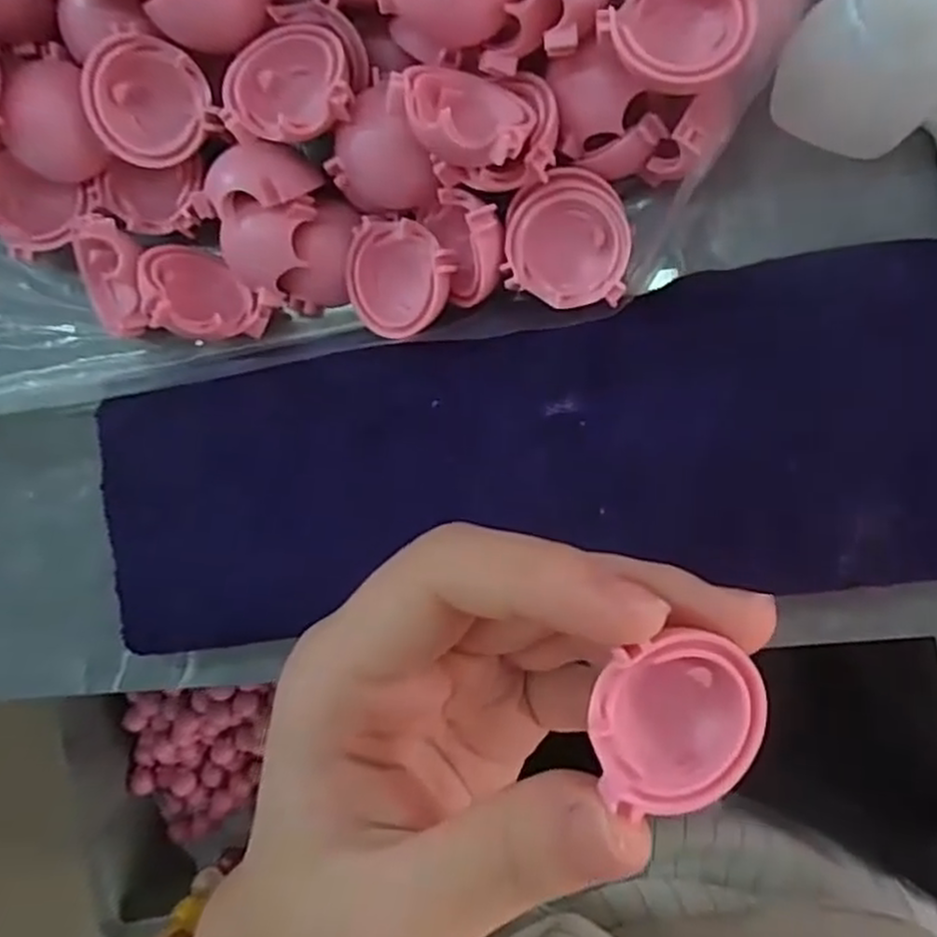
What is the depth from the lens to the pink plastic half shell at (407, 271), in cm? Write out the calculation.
Opposite edges: (399, 218), (399, 340)
Actual size across the line of sight ≈ 3.1 cm
Size in pixels = 340 − 218 = 122 px
Focal length ≈ 740 px
Distance from the camera = focal length × actual size / size in pixels = 740 × 3.1 / 122 = 18.8 cm
